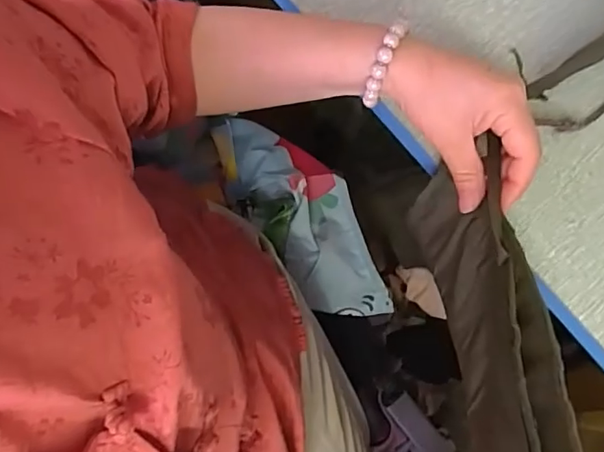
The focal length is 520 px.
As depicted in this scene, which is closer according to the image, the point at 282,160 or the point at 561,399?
the point at 561,399

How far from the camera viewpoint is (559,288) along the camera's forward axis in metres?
0.375

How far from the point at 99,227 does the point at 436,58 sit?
224 mm

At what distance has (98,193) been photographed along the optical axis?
0.829 ft

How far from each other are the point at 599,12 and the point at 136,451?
17.95 inches

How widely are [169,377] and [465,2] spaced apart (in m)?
0.357

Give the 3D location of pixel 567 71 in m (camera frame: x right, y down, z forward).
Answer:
(0.190, -0.111, 0.374)

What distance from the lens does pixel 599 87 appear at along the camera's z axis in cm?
40.5

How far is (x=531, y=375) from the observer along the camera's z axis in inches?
10.78

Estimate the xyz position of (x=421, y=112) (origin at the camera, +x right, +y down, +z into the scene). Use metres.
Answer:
(0.078, -0.075, 0.343)

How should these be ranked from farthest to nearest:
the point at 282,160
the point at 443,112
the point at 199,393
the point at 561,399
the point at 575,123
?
the point at 282,160 > the point at 575,123 > the point at 443,112 > the point at 199,393 > the point at 561,399

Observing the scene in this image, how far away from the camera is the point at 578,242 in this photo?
0.382m

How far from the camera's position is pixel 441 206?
376 mm

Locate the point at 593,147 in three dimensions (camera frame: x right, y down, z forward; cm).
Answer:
(22.1, -6.0, 39.6)

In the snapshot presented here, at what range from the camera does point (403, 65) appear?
0.329 m

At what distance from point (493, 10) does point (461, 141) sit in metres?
0.149

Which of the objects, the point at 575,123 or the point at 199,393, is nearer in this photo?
the point at 199,393

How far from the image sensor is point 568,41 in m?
0.415

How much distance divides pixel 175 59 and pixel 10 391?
23.7 cm

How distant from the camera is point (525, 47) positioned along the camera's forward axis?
0.415 m

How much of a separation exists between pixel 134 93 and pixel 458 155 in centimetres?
20.8

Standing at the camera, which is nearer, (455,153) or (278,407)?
(455,153)

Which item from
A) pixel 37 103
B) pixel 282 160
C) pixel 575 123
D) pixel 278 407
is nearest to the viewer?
pixel 37 103
